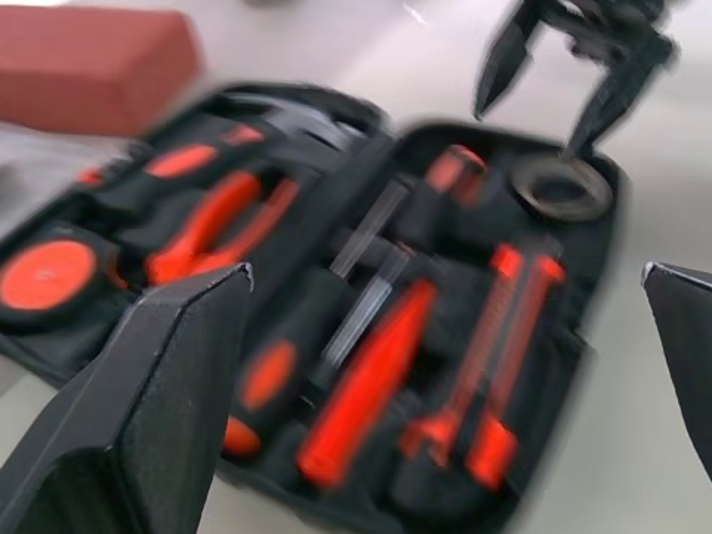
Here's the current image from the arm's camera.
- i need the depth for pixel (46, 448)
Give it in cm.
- Somewhere near 6.1 centimeters.
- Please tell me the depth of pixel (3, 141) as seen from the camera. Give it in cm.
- Roughly 40.3 centimeters.
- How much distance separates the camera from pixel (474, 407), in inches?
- I'd estimate 8.6 inches.
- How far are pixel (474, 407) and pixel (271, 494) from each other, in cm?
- About 7.9 centimeters apart.
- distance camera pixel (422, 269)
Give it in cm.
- The depth is 27.1 centimeters.
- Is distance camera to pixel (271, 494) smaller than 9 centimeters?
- no
